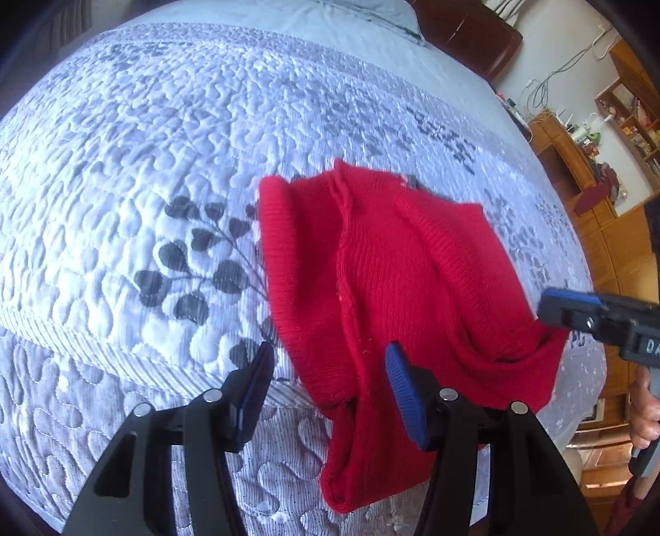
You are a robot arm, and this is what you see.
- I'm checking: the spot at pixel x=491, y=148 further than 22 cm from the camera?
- yep
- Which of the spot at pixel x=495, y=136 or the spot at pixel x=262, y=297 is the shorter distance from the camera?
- the spot at pixel x=262, y=297
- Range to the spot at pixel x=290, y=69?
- approx. 29.5 cm
